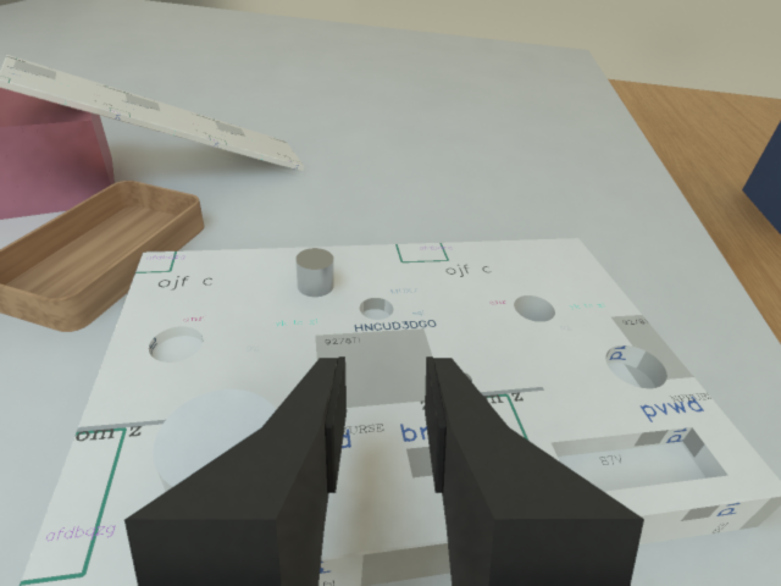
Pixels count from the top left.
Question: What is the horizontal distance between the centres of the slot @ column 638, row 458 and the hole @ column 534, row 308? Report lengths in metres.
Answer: 0.07

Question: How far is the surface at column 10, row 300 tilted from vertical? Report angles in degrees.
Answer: 0

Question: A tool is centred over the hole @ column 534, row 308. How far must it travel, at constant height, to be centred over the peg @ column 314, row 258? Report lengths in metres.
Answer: 0.09

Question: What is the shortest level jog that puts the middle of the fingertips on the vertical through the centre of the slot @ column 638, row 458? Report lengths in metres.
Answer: 0.08

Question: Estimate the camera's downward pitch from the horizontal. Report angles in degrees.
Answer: 38

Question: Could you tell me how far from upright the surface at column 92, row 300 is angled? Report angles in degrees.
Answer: 0

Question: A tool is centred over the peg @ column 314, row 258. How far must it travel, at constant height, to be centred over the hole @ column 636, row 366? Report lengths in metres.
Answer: 0.13

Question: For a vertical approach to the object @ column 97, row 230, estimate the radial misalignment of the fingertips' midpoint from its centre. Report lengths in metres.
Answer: 0.18

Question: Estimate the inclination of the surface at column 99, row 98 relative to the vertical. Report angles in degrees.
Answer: 67

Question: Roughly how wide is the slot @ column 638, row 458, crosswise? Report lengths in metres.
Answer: 0.02

